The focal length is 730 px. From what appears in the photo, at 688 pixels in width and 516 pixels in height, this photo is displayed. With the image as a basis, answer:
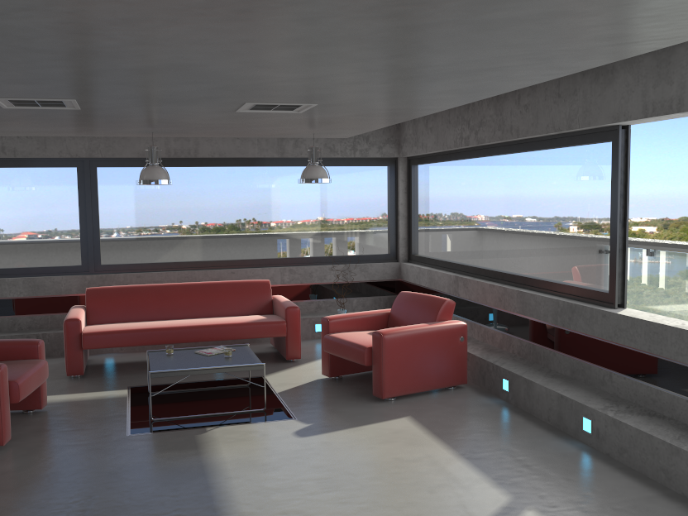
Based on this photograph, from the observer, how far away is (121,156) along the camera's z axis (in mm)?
9351

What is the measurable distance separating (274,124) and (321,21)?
428cm

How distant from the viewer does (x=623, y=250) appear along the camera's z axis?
6.07 meters

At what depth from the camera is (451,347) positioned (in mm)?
7167

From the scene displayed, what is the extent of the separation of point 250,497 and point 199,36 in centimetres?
290

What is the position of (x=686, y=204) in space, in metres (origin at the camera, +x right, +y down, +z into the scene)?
(9.31, -1.45, 20.12)

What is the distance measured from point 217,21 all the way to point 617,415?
4.05 m

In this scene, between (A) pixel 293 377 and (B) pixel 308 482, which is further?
(A) pixel 293 377

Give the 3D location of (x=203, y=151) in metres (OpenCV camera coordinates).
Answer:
(-1.84, -1.40, 9.63)

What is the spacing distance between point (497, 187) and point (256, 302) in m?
3.23

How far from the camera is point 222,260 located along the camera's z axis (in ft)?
32.5

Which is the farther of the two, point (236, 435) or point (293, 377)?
point (293, 377)

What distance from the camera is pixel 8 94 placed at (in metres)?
4.93

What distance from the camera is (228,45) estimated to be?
11.4 feet

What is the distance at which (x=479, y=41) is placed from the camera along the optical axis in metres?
3.49

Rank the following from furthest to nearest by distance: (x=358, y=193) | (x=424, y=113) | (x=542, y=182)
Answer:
1. (x=358, y=193)
2. (x=542, y=182)
3. (x=424, y=113)

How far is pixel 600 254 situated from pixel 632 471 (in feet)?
6.50

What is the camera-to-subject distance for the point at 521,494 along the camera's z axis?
15.4 ft

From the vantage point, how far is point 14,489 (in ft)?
15.9

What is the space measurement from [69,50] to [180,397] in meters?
4.29

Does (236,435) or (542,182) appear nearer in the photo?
(236,435)

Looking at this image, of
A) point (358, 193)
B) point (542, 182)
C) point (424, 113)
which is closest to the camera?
point (424, 113)

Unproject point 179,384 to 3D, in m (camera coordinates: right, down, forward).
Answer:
(-1.71, 1.32, 7.57)
